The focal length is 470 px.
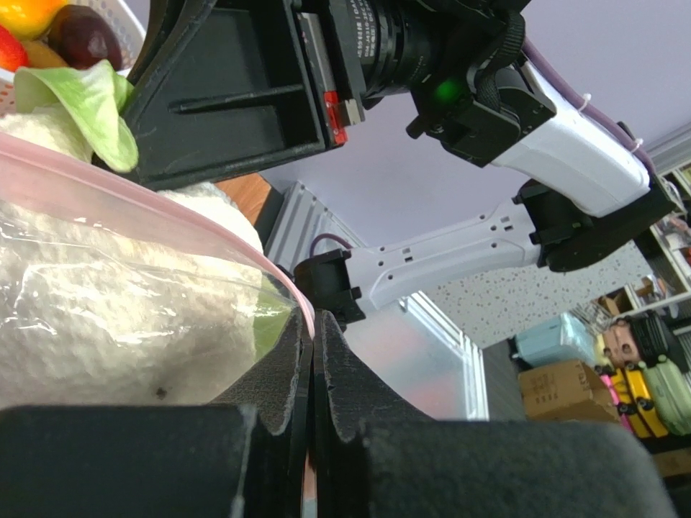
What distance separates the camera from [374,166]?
31.22 inches

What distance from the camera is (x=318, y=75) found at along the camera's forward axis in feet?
0.561

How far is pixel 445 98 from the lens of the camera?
0.865 feet

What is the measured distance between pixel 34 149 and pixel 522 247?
44.2cm

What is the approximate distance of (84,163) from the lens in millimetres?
111

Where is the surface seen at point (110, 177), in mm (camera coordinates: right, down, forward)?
(-59, -21, 114)

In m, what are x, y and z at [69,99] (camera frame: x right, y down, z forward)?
(-0.068, -0.039, 0.111)

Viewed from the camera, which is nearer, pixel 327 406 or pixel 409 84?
pixel 327 406

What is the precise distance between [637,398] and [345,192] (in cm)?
365.0

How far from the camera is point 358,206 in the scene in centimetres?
84.9

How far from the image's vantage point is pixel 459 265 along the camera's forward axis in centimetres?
48.8

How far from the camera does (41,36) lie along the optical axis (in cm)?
49.8

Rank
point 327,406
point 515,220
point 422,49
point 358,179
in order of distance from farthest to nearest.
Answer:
point 358,179
point 515,220
point 422,49
point 327,406

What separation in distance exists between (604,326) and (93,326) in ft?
14.673

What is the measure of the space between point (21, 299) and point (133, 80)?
8.6 centimetres

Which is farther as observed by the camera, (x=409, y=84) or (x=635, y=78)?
(x=635, y=78)

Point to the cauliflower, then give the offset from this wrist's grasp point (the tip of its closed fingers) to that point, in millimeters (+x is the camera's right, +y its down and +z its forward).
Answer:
(42, 301), offset (-60, -10, -45)

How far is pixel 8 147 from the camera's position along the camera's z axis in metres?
0.102
